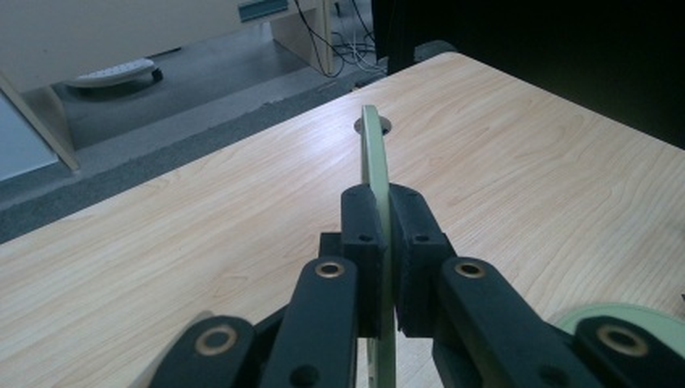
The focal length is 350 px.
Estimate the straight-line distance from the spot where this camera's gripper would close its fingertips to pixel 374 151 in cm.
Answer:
2.7

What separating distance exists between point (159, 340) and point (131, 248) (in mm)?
107

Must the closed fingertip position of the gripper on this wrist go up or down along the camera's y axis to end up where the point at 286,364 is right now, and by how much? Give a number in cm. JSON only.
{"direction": "down", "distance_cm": 1.7}

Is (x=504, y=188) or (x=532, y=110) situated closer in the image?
(x=504, y=188)

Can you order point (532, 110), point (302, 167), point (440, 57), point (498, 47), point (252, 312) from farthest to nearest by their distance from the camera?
point (498, 47) > point (440, 57) > point (532, 110) > point (302, 167) > point (252, 312)

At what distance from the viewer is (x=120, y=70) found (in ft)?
5.238

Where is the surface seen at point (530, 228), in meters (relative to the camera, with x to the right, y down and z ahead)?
(0.182, 0.033, 0.339)

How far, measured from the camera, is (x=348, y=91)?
1608 millimetres

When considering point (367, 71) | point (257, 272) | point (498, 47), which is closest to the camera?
point (257, 272)

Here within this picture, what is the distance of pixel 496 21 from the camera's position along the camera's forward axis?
1285 millimetres

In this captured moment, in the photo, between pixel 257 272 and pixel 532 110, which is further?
pixel 532 110

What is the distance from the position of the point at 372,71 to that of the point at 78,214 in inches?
60.59

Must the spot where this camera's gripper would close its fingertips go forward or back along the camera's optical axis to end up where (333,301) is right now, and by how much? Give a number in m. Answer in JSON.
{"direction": "back", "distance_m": 0.051}

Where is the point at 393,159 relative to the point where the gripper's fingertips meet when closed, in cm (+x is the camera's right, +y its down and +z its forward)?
(5.0, -4.9, 30.1)

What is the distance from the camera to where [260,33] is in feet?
6.868

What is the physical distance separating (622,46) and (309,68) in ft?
4.159

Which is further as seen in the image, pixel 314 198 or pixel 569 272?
pixel 314 198

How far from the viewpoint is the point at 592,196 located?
0.364 meters

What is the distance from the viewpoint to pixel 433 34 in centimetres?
157.4

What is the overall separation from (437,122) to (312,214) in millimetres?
217

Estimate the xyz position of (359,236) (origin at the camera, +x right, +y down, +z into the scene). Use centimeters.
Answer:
(0.4, 1.0, 8.1)

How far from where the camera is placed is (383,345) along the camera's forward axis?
89 mm

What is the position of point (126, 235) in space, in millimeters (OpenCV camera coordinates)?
(-218, 41, 352)

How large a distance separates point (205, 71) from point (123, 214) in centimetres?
162.0

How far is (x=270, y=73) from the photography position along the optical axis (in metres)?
1.753

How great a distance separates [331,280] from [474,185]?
1.134 feet

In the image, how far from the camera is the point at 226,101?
1.595m
